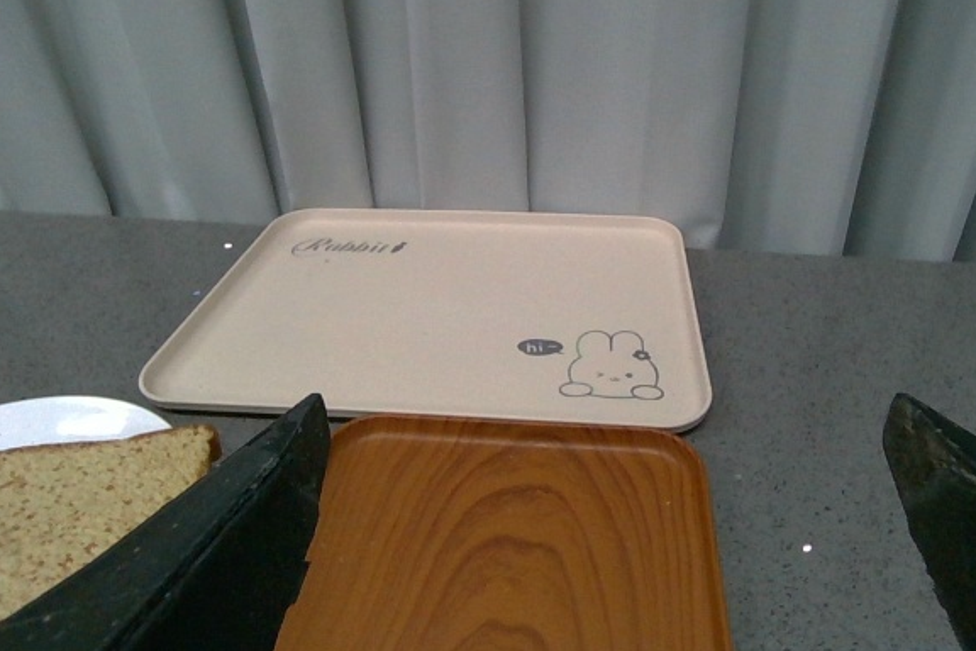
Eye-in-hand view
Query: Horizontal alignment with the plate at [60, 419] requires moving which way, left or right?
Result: Left.
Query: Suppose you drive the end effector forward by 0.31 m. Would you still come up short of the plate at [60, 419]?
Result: No.
